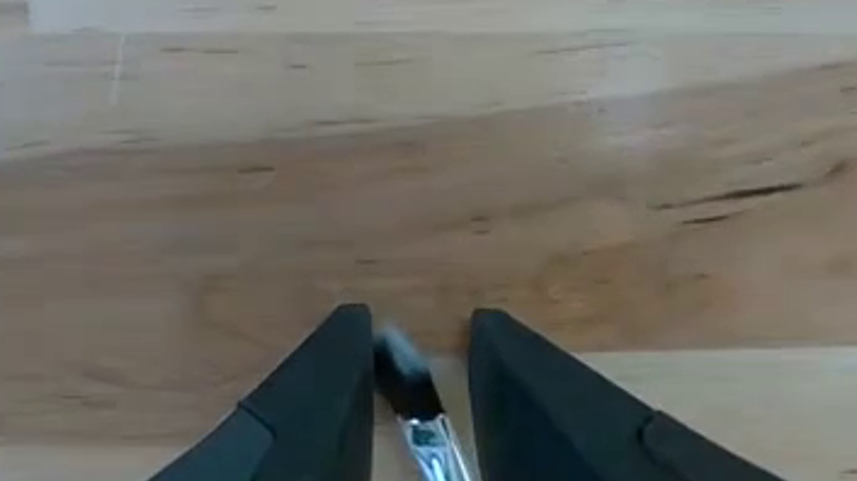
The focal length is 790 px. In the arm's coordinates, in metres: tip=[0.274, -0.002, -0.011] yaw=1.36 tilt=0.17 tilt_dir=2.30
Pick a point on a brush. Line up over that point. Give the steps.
Brush: at (406, 385)
Spot straight below the gripper: (432, 350)
Offset right in the image ≈ -0.005 m
Offset up in the image ≈ -0.001 m
Image right, in the arm's axes = (cos(yaw), sin(yaw)) = (cos(1.36), sin(1.36)) = (0.209, 0.978)
Image up, in the arm's axes = (-sin(yaw), cos(yaw)) = (-0.978, 0.209)
Move = offset right × image right + offset up × image up = -0.005 × (0.209, 0.978) + (-0.001) × (-0.978, 0.209) = (0.000, -0.005) m
New position = tip + move = (0.274, -0.002) + (0.000, -0.005) = (0.274, -0.007) m
Length of the move = √(0.000² + (-0.005)²) = 0.005 m
Lined up already (within 0.02 m)? 0.005 < 0.02, so yes
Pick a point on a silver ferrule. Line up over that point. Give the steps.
Silver ferrule: at (428, 433)
Spot straight below the gripper: (432, 350)
Offset right in the image ≈ -0.002 m
Offset up in the image ≈ -0.009 m
Image right, in the arm's axes = (cos(yaw), sin(yaw)) = (cos(1.36), sin(1.36)) = (0.209, 0.978)
Image up, in the arm's axes = (-sin(yaw), cos(yaw)) = (-0.978, 0.209)
Move = offset right × image right + offset up × image up = -0.002 × (0.209, 0.978) + (-0.009) × (-0.978, 0.209) = (0.008, -0.004) m
New position = tip + move = (0.274, -0.002) + (0.008, -0.004) = (0.282, -0.006) m
Length of the move = √(0.008² + (-0.004)²) = 0.009 m
Lined up already (within 0.02 m)? 0.009 < 0.02, so yes
